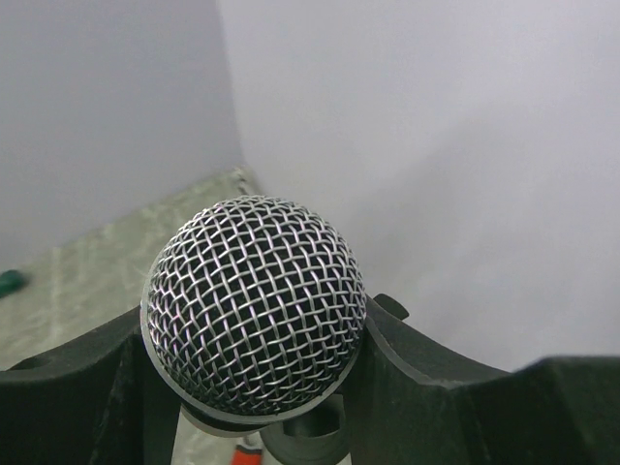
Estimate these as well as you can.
So how far is the point at <74, 408> from the point at <170, 231>? Answer in millimeters.
Answer:
682 mm or so.
Between the point at <2, 139> and the point at <74, 408>, which is nearer the lens?
Answer:
The point at <74, 408> is closer to the camera.
What's nearer the camera in this picture, the point at <382, 173> or the point at <478, 376>?
Answer:
The point at <478, 376> is the nearer one.
From the point at <210, 174>, how far is the point at <520, 364>? Answer in millimeters.
Answer:
About 597 mm.
Which is the more distant of the point at <520, 364> and the point at <210, 174>?
Answer:
That's the point at <210, 174>.
How far off is the point at <170, 231> from whoever took this picture? Answer in millimeters.
Answer:
About 711 mm from the camera.
How far is the point at <382, 173> away from the point at <2, 139>? Answer in millimeters.
Answer:
Looks like 490 mm.
